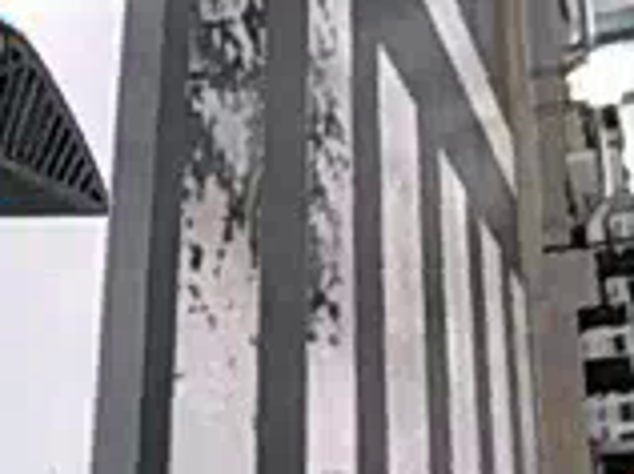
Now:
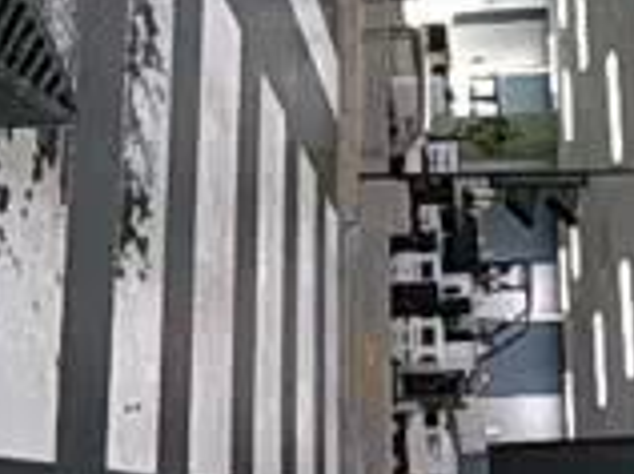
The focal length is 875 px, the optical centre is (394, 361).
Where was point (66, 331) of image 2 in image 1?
[262, 392]
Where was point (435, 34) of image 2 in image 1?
[607, 112]
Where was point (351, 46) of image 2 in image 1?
[524, 123]
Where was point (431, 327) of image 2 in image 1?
[629, 402]
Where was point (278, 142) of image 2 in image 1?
[460, 224]
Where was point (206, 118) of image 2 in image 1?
[388, 183]
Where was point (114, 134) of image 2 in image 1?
[300, 200]
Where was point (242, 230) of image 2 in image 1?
[430, 300]
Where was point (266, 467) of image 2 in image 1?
out of view
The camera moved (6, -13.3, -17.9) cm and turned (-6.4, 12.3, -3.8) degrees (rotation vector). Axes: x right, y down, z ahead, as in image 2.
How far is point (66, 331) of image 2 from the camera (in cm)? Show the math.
Match in image 1: (262, 392)
Lens distortion: small
Corrected for the turn = (262, 392) rotated by (6.4, -12.3, 3.8) degrees = (61, 277)
Disparity in y = 277 − 331 = -54 px
Pixels from centre = 277 − 361 = -84 px
Depth = (focal length × move down − pixels from centre × move ahead) ÷ disparity = (875 × (-13.3) − (-84) × (-17.9)) ÷ (-54) = (-11637.5 − 1503.6) ÷ (-54) = -13141.1 ÷ (-54) = 243.4 cm
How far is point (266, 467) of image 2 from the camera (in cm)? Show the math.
Match in image 1: out of view, so can't triangulate
Estimated depth ≈ 461.2 cm
